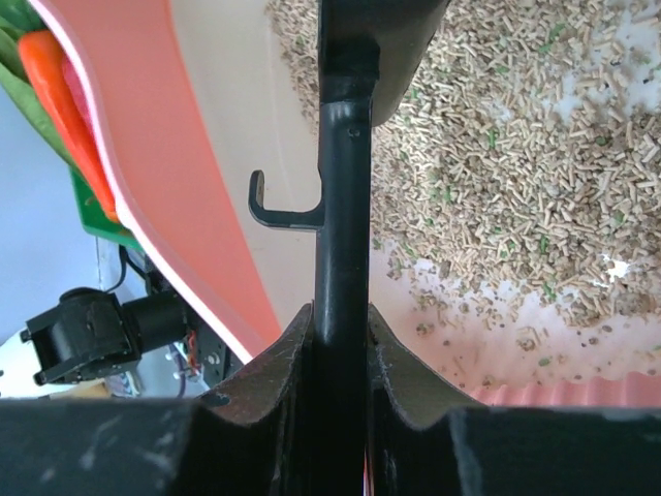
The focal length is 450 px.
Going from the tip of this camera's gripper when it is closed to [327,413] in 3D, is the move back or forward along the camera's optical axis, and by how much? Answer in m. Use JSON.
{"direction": "back", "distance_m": 0.046}

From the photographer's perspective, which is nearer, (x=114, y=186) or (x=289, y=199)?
(x=114, y=186)

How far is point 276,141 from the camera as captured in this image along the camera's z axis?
11.31 inches

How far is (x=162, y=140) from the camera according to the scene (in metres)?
0.235

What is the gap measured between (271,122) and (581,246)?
195 millimetres

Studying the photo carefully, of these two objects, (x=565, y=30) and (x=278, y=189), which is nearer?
(x=565, y=30)

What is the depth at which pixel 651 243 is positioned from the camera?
172 mm

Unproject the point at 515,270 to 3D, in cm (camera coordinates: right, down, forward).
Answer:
(9.3, 1.1, 21.9)

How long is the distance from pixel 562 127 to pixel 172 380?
0.602m

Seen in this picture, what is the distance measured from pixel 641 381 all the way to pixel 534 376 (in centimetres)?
10.6

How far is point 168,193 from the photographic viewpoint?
0.738 feet

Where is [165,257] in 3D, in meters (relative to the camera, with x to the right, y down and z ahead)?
(-0.075, 0.004, 0.207)

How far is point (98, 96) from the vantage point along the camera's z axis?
21.1 centimetres

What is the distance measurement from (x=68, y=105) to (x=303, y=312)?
16.15 inches

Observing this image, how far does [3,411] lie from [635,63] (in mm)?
206

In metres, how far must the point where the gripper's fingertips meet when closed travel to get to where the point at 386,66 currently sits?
0.081

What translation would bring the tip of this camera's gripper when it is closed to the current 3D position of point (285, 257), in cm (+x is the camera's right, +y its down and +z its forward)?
(-3.0, -1.6, 12.0)

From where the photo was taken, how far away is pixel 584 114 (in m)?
0.178

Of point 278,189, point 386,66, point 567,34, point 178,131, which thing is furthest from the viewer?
point 278,189

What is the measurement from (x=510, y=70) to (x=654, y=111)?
6.0 cm

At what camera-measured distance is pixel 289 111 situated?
29.6cm

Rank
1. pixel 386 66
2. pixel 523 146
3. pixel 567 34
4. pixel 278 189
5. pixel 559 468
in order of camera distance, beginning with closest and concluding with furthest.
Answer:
pixel 559 468 → pixel 386 66 → pixel 567 34 → pixel 523 146 → pixel 278 189

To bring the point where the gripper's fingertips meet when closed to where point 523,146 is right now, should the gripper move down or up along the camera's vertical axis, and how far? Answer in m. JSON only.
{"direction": "up", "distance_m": 0.068}

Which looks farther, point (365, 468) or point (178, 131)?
point (178, 131)

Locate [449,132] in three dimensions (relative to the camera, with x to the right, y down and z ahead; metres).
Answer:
(0.061, -0.058, 0.223)

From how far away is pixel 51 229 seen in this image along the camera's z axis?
697 mm

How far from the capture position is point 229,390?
8.0cm
